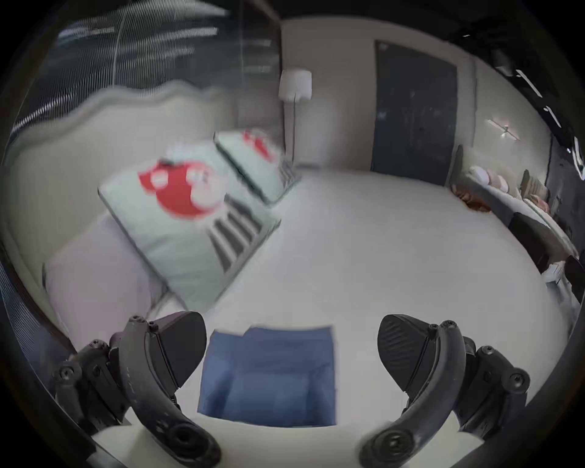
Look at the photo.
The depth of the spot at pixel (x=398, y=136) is 205.5 centimetres.
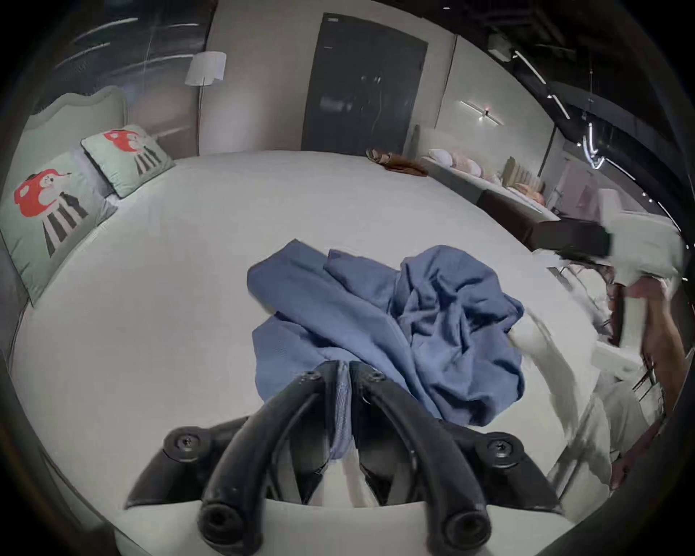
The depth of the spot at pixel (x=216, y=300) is 21.2 centimetres.
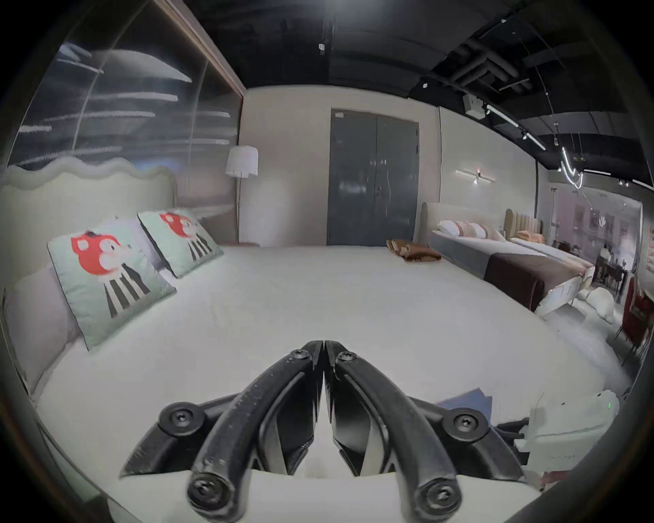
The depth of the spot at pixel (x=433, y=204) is 272.9 centimetres.
